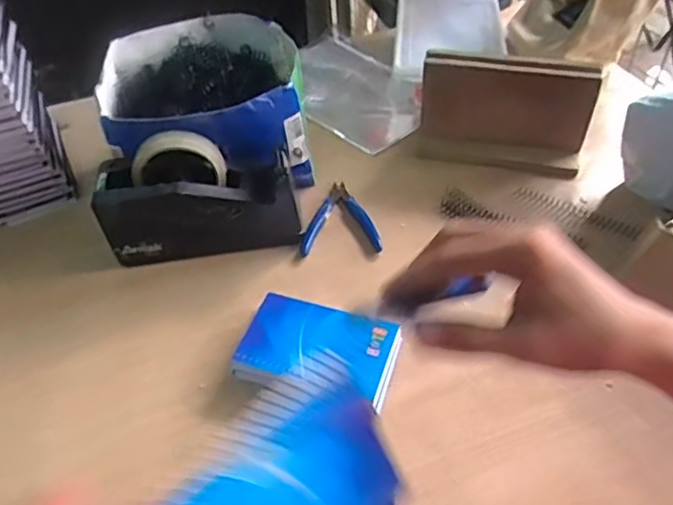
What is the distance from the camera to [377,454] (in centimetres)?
47.5

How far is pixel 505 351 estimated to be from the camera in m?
0.30

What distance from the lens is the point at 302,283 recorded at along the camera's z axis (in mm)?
632

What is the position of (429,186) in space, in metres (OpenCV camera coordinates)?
(0.118, -0.084, 0.744)

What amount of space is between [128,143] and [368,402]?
0.38 meters

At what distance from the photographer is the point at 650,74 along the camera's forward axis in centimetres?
91.9

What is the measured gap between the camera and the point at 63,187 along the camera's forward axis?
75.3 centimetres

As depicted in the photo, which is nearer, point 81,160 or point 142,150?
point 142,150

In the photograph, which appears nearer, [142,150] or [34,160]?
[142,150]

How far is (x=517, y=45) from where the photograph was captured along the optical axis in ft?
3.14

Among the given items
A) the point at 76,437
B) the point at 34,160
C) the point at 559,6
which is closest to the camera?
the point at 76,437

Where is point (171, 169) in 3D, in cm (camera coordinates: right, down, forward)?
(-17.5, -8.8, 62.0)

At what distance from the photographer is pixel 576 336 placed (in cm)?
30.4

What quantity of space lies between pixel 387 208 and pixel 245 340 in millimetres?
269

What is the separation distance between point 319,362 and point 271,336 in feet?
0.18

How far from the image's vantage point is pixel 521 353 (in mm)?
302

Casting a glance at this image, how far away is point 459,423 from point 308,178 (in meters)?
0.36

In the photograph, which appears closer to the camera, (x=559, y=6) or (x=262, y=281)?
(x=262, y=281)

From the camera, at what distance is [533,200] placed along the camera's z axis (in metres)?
0.70

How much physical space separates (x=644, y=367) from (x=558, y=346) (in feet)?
0.17

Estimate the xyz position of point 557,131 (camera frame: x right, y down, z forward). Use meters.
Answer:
(0.282, -0.154, 0.746)

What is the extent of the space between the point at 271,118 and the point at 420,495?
411 millimetres

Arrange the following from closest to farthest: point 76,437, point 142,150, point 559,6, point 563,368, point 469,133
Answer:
point 563,368, point 76,437, point 142,150, point 469,133, point 559,6
